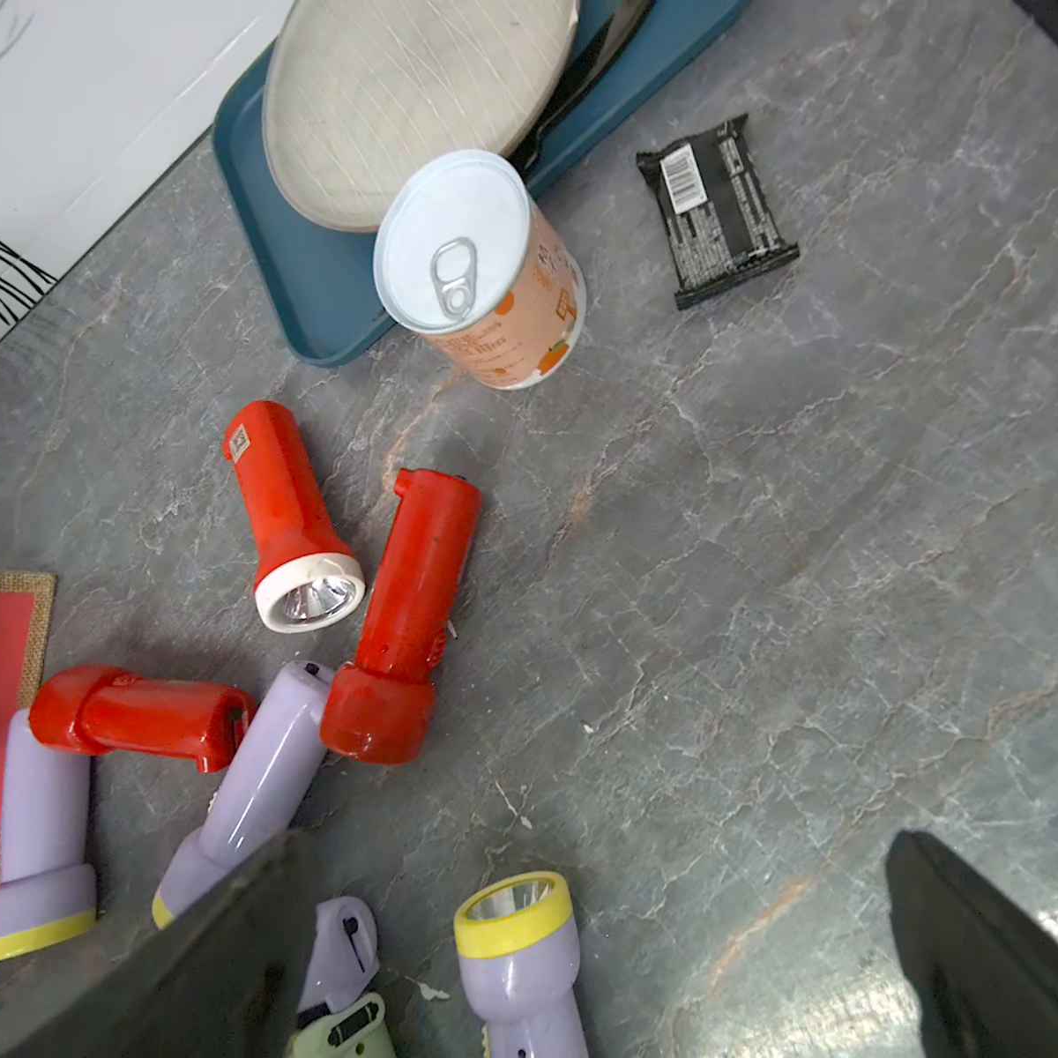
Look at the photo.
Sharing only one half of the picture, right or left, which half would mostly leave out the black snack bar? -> left
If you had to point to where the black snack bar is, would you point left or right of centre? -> right
